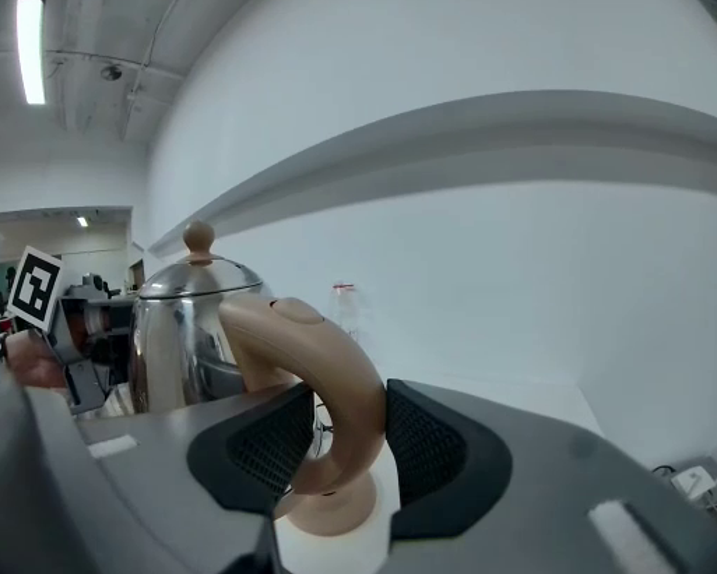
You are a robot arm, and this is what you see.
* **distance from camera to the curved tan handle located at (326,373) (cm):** 8.1
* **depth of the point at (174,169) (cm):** 126.4
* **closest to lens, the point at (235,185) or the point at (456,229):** point at (456,229)
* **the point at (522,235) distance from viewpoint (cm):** 46.1
